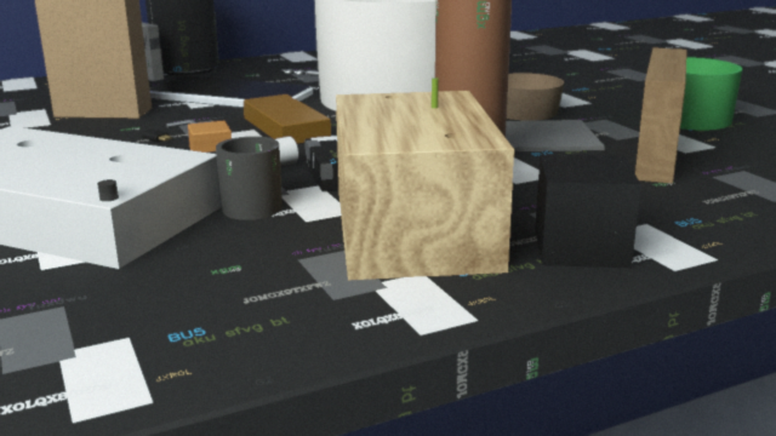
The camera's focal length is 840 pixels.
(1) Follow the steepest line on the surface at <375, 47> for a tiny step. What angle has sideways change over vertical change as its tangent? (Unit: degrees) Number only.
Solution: 1
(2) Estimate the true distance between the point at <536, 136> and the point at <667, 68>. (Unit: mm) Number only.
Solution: 123
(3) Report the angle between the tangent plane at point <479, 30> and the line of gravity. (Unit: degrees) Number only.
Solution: 0
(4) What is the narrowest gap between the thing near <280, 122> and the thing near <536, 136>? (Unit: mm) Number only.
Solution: 141
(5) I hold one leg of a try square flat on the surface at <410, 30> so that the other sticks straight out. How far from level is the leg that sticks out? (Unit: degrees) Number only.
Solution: 0
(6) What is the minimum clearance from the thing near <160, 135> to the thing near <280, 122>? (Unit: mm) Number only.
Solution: 76
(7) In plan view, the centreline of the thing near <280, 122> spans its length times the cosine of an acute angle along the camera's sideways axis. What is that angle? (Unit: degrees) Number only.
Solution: 62
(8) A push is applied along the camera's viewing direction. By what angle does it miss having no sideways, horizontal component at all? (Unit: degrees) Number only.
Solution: 68
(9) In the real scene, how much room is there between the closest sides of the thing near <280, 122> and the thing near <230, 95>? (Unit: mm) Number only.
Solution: 10
